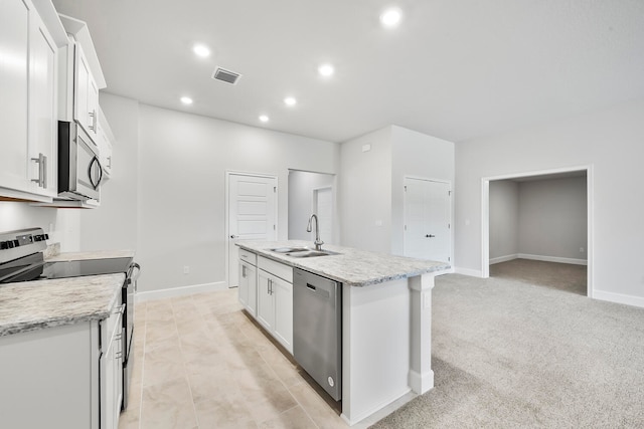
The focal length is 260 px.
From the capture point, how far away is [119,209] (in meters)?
3.55

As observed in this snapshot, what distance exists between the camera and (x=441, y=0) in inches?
79.3

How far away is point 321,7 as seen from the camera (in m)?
2.09

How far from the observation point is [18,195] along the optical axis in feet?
3.72

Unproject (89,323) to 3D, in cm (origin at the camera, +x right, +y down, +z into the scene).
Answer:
(-88, 41, 98)

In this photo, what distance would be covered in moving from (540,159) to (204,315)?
5.93 meters

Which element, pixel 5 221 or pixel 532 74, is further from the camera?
pixel 532 74

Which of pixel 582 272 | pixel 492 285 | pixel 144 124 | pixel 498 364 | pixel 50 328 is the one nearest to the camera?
pixel 50 328

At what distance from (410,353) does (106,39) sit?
384cm

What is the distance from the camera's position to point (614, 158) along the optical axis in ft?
12.6

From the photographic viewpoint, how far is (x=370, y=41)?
98.0 inches

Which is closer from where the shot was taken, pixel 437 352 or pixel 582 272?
pixel 437 352

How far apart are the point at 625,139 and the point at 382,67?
3.84 metres

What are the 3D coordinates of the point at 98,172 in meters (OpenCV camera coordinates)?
(-1.65, -0.31, 1.91)

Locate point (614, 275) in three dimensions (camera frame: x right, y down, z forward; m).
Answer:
(4.33, 0.91, 3.84)

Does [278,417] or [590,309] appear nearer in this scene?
[278,417]

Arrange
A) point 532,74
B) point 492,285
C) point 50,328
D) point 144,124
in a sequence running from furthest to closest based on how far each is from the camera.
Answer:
1. point 492,285
2. point 144,124
3. point 532,74
4. point 50,328

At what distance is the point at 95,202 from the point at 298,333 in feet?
7.28

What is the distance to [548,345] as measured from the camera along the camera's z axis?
259cm

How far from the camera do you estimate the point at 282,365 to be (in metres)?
2.26

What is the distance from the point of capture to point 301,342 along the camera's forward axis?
2035 mm

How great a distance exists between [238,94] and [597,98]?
197 inches

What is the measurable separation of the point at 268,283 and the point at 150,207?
2567 millimetres
